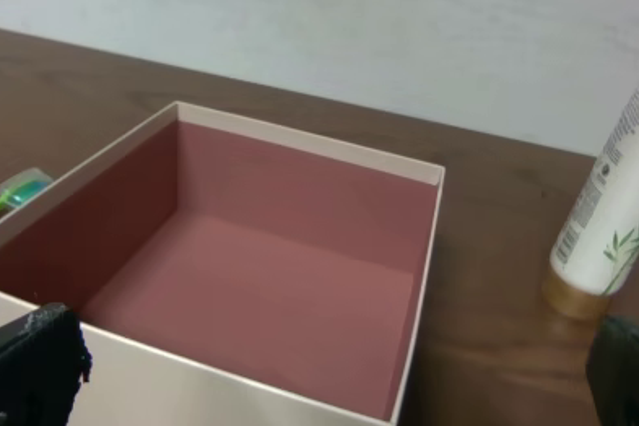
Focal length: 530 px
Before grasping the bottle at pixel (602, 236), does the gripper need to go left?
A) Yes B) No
B
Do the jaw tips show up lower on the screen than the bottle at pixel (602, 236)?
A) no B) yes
B
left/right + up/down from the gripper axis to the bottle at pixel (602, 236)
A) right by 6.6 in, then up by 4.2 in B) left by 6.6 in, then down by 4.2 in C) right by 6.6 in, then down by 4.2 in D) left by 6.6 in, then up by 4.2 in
C
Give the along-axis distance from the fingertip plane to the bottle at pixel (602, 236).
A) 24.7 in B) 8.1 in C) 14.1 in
B
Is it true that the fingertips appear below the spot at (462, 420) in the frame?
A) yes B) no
B
